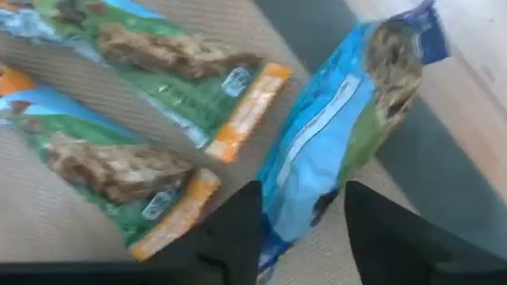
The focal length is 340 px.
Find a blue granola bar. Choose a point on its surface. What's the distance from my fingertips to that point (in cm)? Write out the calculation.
Where the fingertips would meet: pixel (305, 194), depth ≈ 10.9 cm
Blue granola bar: pixel (338, 134), depth ≈ 9.1 cm
Forward = object depth − fingertip depth = 9.1 − 10.9 = -1.8 cm
Right of the fingertips ≈ 0.8 cm
Down from the fingertips ≈ -1.9 cm
Distance = √(forward² + right² + down²) = √((-1.8)² + 0.8² + (-1.9)²) = 2.7 cm
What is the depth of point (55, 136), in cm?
12.7
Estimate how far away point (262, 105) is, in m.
0.114
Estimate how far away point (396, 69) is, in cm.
9.1
